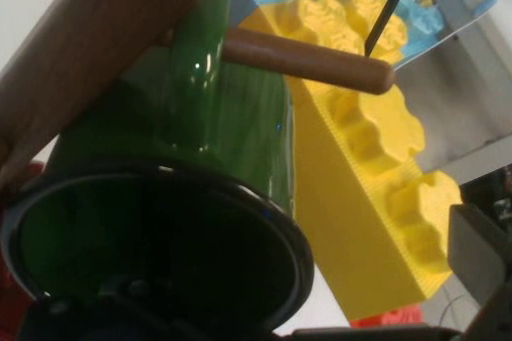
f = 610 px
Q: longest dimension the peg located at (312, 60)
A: 1.8 inches
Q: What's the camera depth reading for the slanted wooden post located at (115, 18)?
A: 5.9 inches
